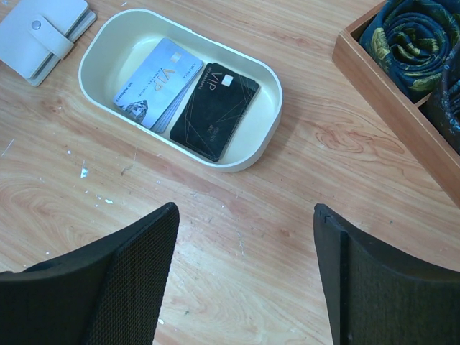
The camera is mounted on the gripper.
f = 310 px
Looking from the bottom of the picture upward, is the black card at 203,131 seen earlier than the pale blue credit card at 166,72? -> yes
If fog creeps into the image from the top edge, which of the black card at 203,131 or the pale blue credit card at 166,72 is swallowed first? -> the pale blue credit card
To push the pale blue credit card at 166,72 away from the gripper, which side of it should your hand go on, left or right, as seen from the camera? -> right
